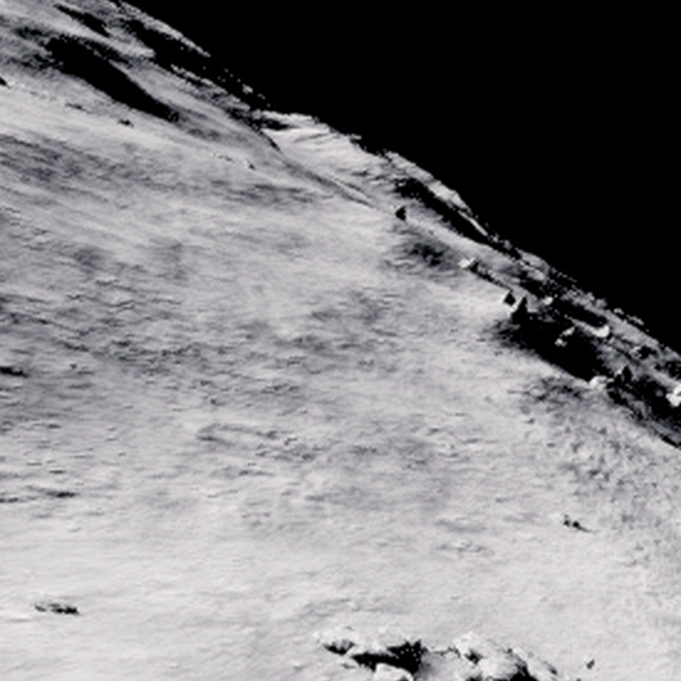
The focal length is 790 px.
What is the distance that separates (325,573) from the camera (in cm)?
2526

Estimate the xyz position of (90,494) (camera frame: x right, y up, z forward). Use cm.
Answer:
(-794, -522, 2718)

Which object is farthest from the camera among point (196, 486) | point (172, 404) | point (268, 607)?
point (172, 404)

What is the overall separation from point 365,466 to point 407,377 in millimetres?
21594

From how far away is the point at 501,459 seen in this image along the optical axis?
52295mm

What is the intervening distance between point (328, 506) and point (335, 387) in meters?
21.9

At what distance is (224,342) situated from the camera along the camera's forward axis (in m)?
54.6

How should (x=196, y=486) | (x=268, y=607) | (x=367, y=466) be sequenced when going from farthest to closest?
(x=367, y=466)
(x=196, y=486)
(x=268, y=607)

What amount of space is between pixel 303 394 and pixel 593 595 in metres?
25.2

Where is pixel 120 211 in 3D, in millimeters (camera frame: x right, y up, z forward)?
(-19205, 10582, 81640)

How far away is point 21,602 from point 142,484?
11.0 m

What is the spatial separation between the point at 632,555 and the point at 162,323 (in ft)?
104

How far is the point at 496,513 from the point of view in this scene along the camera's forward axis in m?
40.9

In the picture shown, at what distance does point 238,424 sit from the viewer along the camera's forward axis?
135 feet

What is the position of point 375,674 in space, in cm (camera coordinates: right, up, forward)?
(76, -793, 1783)

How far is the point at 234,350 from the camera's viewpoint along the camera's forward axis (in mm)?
54000

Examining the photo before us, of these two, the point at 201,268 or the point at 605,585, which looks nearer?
the point at 605,585

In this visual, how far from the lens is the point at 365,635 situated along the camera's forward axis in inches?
812

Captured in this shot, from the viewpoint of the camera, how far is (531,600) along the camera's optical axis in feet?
89.9

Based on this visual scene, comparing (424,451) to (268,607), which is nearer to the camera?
(268,607)

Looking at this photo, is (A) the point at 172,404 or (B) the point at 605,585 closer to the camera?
(B) the point at 605,585

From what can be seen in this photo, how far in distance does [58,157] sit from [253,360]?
4790 cm

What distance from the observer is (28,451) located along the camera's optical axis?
94.8 ft
